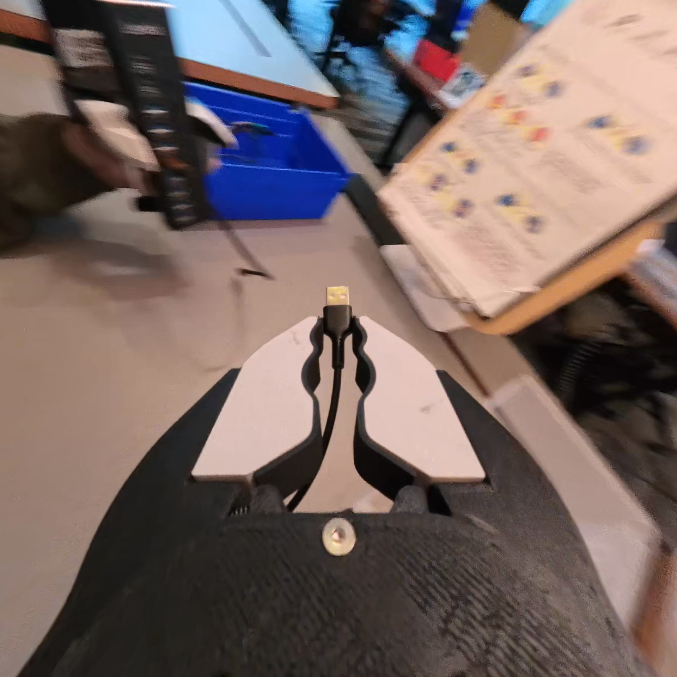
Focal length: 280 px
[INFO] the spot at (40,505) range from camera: 23.0 centimetres
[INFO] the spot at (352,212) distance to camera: 63.7 centimetres
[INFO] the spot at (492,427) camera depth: 7.5 centimetres
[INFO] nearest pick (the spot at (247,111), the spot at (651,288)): the spot at (247,111)
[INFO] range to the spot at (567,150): 37.7 centimetres
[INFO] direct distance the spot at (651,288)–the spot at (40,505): 179.7 centimetres
